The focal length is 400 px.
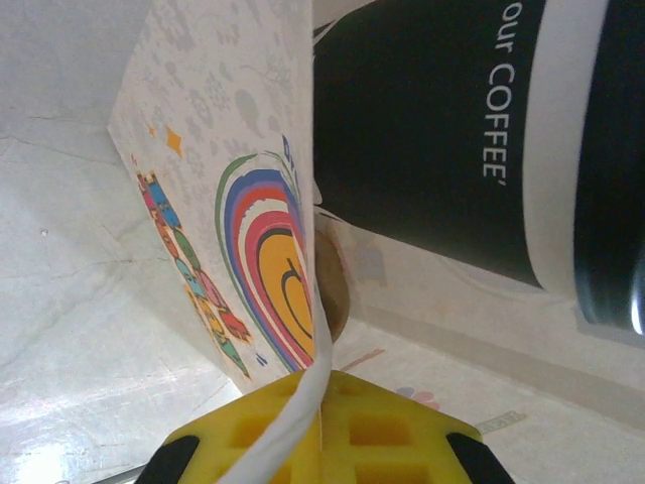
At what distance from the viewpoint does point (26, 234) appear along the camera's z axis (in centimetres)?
24.5

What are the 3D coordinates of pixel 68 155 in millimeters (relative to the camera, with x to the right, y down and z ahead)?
(-162, -57, 255)

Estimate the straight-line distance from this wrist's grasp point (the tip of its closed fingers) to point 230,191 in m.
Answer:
0.057

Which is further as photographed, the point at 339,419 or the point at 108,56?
the point at 108,56

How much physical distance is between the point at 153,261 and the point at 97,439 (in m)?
0.127

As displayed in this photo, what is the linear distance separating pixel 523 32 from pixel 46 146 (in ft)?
0.915

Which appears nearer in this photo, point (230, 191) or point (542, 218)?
point (542, 218)

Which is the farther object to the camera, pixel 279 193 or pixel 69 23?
pixel 69 23

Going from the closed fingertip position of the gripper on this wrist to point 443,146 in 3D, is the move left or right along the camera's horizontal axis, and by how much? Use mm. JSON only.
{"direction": "right", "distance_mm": 24}

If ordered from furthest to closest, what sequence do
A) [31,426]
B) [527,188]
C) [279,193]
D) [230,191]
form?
[31,426] → [230,191] → [279,193] → [527,188]

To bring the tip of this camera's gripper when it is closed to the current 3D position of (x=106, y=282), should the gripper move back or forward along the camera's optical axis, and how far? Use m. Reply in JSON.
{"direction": "forward", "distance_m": 0.177}

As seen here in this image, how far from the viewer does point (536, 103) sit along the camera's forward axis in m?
0.060

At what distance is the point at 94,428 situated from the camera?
26.8 centimetres

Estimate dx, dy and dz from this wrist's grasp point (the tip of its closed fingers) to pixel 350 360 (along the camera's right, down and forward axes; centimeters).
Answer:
(2.2, 4.4, 17.6)

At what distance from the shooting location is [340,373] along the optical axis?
8.7 centimetres

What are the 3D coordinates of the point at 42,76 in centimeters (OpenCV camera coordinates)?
(-17.3, -10.5, 24.7)

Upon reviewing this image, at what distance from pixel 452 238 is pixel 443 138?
0.024 m

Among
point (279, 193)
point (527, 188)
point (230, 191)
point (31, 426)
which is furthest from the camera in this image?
point (31, 426)

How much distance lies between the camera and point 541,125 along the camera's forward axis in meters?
0.061

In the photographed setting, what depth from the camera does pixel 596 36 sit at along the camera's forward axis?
52mm

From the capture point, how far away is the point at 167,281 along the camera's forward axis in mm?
291

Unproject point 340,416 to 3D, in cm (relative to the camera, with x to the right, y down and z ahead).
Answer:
(0.4, 3.0, 6.9)

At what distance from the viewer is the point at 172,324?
294 mm

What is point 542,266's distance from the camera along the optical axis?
74 mm

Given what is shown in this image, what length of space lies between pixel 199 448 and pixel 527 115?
0.239ft

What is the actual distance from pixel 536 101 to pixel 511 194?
0.016 m
